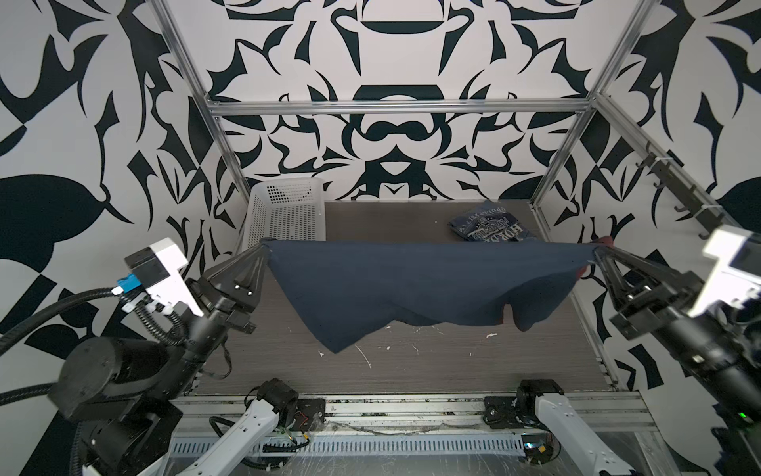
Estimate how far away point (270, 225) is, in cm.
114.2
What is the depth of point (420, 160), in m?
1.156
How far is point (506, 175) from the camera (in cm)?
118.7
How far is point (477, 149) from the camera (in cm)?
110.5
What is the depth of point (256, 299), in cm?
40.9
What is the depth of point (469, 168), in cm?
117.3
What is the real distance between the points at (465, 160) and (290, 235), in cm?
71.6
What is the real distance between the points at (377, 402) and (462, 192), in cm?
84.4
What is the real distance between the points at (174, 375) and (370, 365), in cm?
56.9
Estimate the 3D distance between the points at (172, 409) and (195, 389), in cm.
55.3
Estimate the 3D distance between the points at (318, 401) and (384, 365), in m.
0.192
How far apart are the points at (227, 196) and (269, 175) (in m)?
0.172
